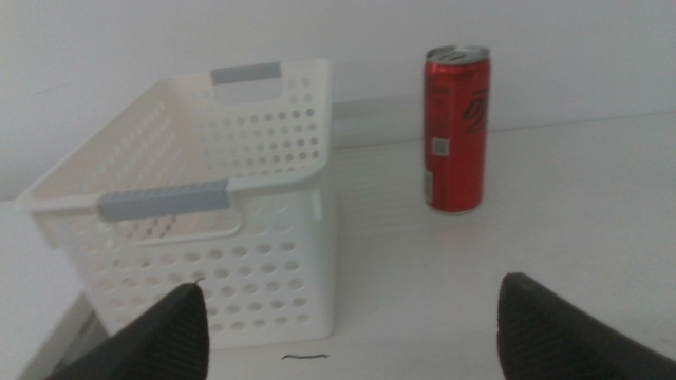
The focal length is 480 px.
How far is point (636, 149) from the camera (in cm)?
54.2
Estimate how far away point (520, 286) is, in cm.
10.6
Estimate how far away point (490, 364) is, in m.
0.312
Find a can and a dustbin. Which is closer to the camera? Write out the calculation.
Can: at (456, 129), depth ~ 40.9 cm
Dustbin: at (264, 243), depth ~ 27.2 cm
Depths: 27.2 < 40.9
Closer: dustbin
